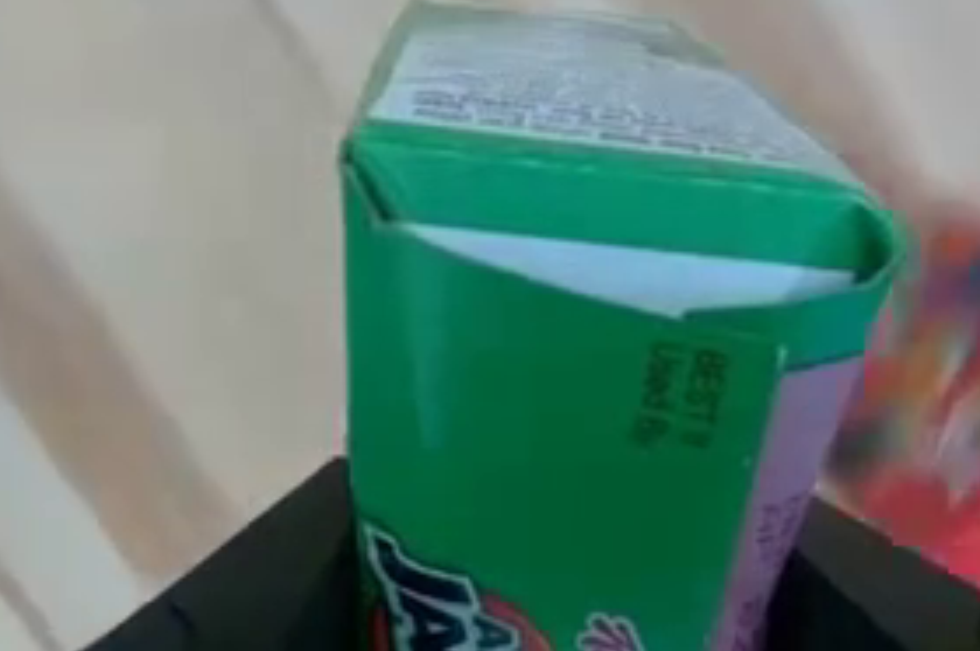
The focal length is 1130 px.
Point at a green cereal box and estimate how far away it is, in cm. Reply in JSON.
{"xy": [575, 435], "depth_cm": 7.0}
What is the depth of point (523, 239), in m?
0.069
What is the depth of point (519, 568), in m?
0.075
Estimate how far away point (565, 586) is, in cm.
7.4
